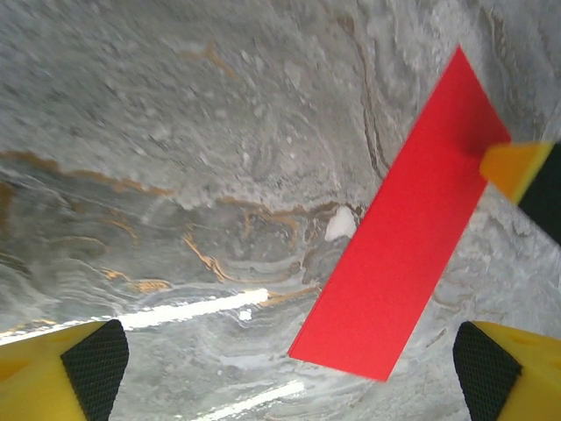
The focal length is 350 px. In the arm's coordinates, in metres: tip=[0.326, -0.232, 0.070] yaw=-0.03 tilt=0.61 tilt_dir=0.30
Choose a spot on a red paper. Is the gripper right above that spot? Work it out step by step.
Red paper: at (357, 329)
Where the gripper would land: (211, 268)
Offset right in the picture ≈ 0.087 m
Offset up in the picture ≈ -0.061 m
Picture right, in the arm's axes = (cos(yaw), sin(yaw)) = (cos(-0.03), sin(-0.03)) = (1.000, -0.030)
Picture up, in the arm's axes = (-sin(yaw), cos(yaw)) = (0.030, 1.000)
Move = offset right × picture right + offset up × picture up = 0.087 × (1.000, -0.030) + (-0.061) × (0.030, 1.000) = (0.085, -0.064) m
Target = tip + move = (0.326, -0.232) + (0.085, -0.064) = (0.411, -0.296) m
Distance to move = √(0.085² + (-0.064)²) = 0.106 m
Lined up (within 0.02 m)? 0.106 ≥ 0.02, so no
